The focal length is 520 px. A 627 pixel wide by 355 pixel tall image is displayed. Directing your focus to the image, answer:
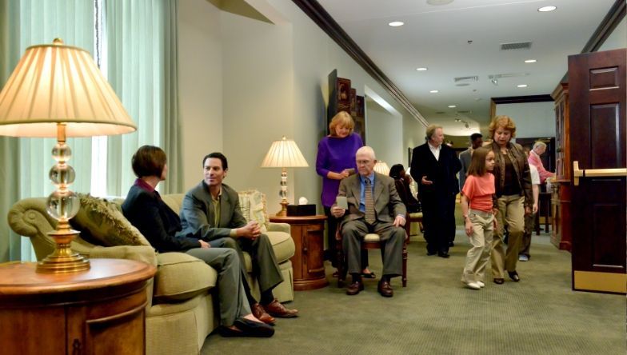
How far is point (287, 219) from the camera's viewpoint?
4.09 meters

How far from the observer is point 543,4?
5.48 meters

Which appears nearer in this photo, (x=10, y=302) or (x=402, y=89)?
(x=10, y=302)

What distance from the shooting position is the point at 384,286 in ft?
12.6

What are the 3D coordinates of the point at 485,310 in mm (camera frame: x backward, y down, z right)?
(-3383, 872, 1129)

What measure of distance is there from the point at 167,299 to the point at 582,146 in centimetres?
318

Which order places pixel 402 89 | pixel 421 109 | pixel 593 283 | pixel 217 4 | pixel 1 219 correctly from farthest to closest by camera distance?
pixel 421 109
pixel 402 89
pixel 217 4
pixel 593 283
pixel 1 219

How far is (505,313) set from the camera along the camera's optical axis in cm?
330

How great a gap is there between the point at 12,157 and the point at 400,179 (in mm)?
4842

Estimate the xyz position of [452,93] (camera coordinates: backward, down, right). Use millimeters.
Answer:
(-11188, -1828, 3006)

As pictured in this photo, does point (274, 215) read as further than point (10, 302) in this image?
Yes

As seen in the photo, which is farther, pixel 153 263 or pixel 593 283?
pixel 593 283

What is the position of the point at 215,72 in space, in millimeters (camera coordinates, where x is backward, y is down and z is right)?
(-4887, -995, -927)

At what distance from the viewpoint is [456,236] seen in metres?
7.83

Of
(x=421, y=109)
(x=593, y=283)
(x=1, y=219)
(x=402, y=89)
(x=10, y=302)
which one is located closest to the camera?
(x=10, y=302)

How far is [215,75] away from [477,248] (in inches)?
111

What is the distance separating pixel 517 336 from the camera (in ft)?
9.29

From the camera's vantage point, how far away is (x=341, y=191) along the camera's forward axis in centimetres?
418

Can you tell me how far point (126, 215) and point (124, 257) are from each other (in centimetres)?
46

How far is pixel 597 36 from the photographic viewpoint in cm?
651

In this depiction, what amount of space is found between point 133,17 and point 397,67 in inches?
230

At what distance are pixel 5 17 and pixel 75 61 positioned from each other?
3.12 ft

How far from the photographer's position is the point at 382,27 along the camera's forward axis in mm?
6258
